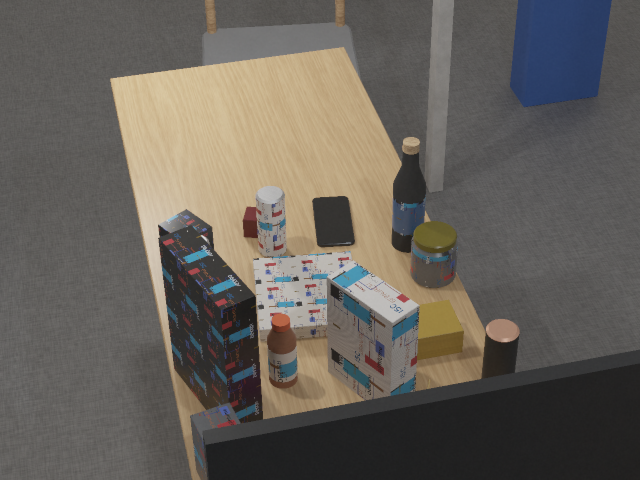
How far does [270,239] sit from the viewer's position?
7.582 feet

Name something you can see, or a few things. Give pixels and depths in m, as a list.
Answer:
- box [371, 334]: 1.952 m
- bottle [282, 353]: 2.031 m

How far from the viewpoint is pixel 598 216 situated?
3746 mm

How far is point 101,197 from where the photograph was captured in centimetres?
385.2

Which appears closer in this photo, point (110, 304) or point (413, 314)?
point (413, 314)

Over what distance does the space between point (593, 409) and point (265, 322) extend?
858 millimetres

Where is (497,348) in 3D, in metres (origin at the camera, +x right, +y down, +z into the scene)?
(0.280, 0.171, 1.986)

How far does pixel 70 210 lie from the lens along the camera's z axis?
3.804m

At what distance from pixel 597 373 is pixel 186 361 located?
0.852m

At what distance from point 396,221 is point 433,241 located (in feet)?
0.390

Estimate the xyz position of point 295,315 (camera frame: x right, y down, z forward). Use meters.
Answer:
(-0.042, 0.131, 2.178)

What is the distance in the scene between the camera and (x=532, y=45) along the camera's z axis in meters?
4.055

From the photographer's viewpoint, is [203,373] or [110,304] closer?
[203,373]

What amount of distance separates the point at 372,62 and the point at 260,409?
8.638 feet

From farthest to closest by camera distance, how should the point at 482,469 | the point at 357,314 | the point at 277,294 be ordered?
the point at 277,294 → the point at 357,314 → the point at 482,469

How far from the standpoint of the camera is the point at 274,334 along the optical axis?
2021 mm

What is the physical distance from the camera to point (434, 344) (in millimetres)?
2114

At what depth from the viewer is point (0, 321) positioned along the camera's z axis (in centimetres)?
342.5
